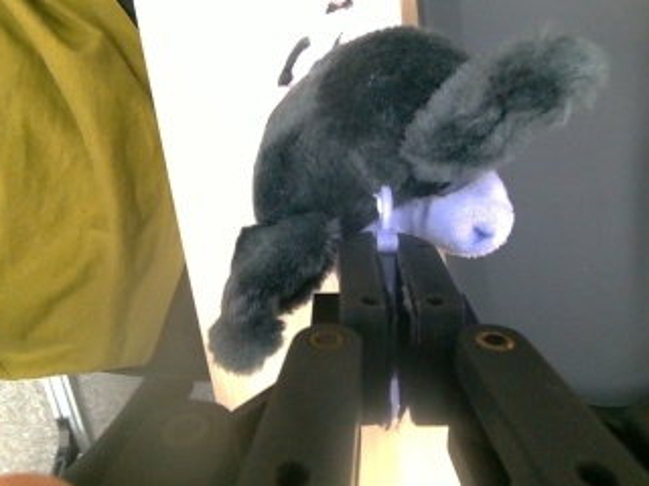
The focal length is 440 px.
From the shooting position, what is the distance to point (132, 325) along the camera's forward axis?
0.33m

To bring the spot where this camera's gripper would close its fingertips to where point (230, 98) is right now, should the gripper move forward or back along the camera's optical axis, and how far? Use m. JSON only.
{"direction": "forward", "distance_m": 0.110}

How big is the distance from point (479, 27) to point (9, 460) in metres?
1.48

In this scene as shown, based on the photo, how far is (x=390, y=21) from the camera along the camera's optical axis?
19.7 cm

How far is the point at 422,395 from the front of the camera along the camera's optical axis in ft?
0.26

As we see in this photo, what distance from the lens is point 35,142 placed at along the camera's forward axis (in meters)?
0.28

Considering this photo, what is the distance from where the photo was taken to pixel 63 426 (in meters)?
1.12

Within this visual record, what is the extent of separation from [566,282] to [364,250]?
155 millimetres

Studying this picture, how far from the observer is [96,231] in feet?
0.98

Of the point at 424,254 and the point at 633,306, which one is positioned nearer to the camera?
the point at 424,254

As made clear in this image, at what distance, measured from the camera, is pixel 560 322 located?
21.3 cm

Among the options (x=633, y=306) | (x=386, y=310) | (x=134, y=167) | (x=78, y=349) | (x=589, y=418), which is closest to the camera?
(x=589, y=418)

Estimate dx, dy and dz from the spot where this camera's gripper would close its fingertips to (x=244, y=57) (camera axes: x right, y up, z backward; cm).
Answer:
(-5.2, 9.6, -10.3)

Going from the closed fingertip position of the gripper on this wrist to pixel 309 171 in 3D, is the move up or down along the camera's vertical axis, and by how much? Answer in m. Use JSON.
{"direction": "up", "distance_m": 0.023}

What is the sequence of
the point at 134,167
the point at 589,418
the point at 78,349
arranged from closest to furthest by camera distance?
1. the point at 589,418
2. the point at 134,167
3. the point at 78,349

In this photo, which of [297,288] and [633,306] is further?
[633,306]

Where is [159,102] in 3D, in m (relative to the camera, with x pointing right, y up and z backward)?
(-0.085, 0.073, -0.231)

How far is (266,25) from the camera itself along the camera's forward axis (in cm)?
20.9

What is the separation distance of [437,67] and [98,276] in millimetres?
288

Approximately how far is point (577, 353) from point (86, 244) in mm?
306

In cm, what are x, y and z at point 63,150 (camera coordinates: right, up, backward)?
(-16.6, 5.9, -28.8)

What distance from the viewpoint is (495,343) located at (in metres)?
0.07

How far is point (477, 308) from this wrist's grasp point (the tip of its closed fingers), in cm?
13.1

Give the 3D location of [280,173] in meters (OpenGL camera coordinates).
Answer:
(-0.011, 0.017, -0.109)

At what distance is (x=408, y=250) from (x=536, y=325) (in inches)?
6.06

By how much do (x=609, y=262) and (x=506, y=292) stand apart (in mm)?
48

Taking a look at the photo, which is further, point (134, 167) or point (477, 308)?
point (134, 167)
